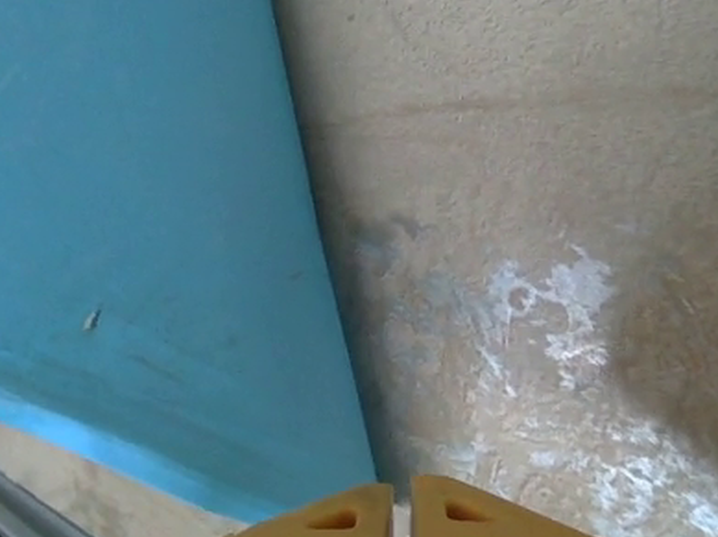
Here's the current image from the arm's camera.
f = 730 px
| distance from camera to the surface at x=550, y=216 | 10cm. |
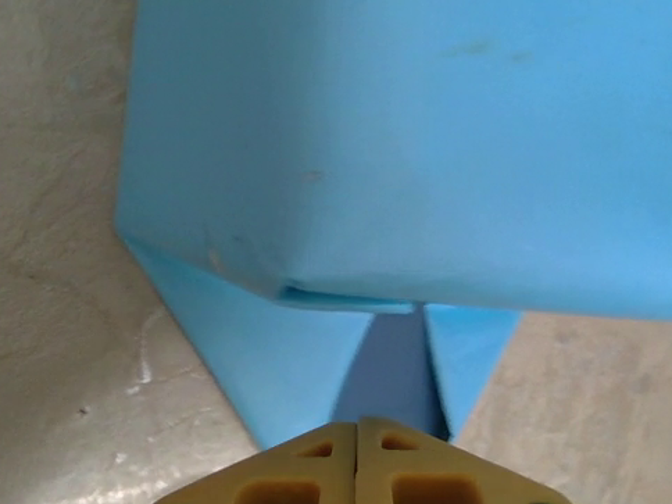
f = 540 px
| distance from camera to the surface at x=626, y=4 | 9cm. |
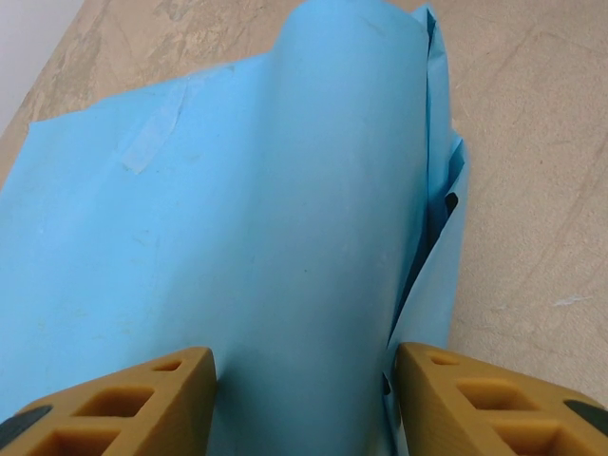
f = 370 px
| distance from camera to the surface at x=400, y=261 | 9cm. |
